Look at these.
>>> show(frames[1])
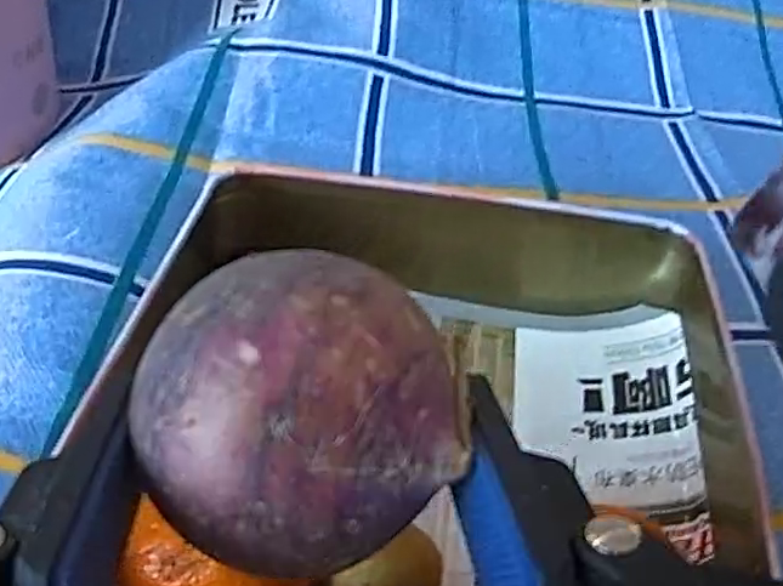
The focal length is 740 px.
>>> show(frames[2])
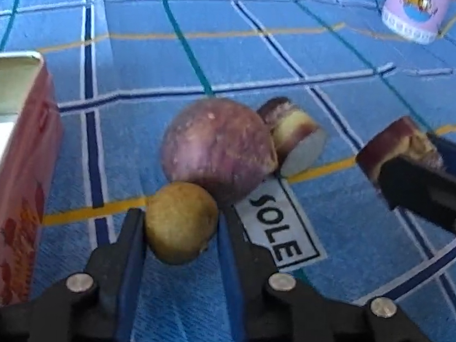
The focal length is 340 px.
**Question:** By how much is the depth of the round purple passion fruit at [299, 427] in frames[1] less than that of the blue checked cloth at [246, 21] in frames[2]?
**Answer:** 22.0cm

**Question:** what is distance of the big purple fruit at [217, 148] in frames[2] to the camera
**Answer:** 12.9cm

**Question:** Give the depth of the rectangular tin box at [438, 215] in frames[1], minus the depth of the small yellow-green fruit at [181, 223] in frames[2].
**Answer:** 11.8cm

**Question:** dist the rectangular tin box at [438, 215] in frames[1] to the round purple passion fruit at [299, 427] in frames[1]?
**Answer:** 14.3cm

